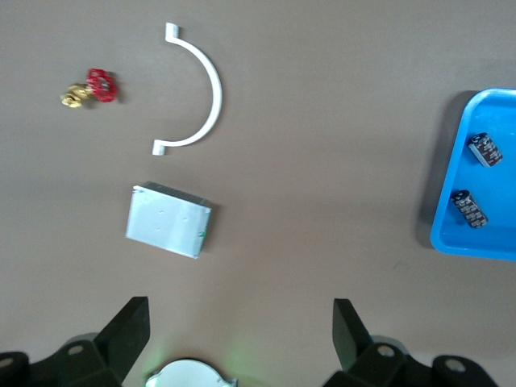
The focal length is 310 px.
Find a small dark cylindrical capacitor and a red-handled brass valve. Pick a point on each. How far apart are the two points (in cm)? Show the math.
Small dark cylindrical capacitor: pixel (463, 199), depth ≈ 49.3 cm
Red-handled brass valve: pixel (99, 86), depth ≈ 46.0 cm
Offset across the image ≈ 58.5 cm
Depth offset = 49.3 − 46.0 = 3.3 cm
Total distance = √(offset across the image² + depth offset²) = √(58.5² + 3.3²) = 58.6 cm
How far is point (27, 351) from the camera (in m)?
0.683
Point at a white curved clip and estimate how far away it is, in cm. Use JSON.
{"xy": [171, 28], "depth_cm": 45.1}
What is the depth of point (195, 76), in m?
0.489
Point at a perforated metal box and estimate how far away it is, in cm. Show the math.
Pixel: (169, 218)
Opposite edges: (130, 207), (205, 230)
Size in the image = √((205 − 130)² + (230 − 207)²) = 78 px
Actual size ≈ 13.2 cm
Distance from the camera = focal length × actual size / size in the image = 310 × 13.2 / 78 = 52.5 cm
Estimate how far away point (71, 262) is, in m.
0.608
